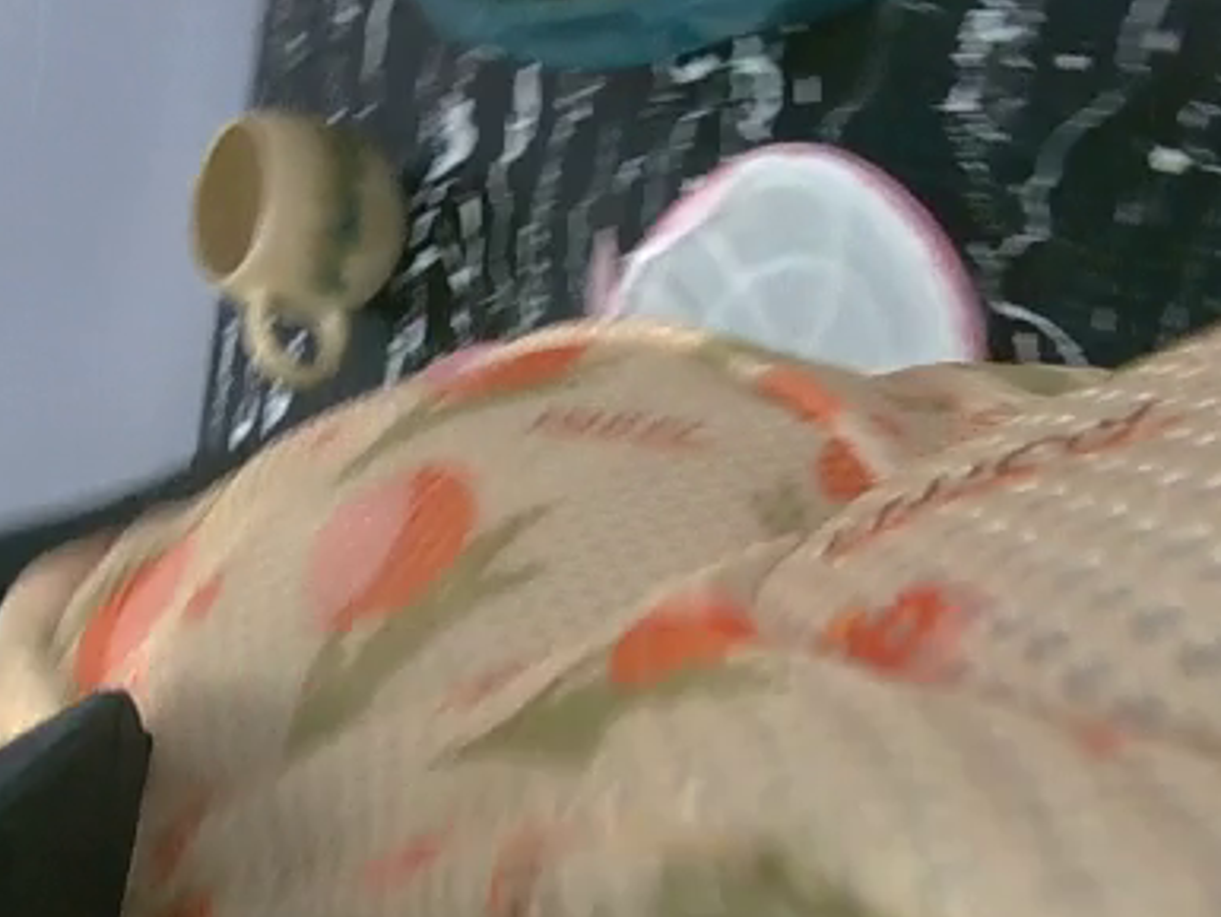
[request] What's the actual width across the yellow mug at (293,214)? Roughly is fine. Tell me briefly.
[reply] Somewhere near 11 cm.
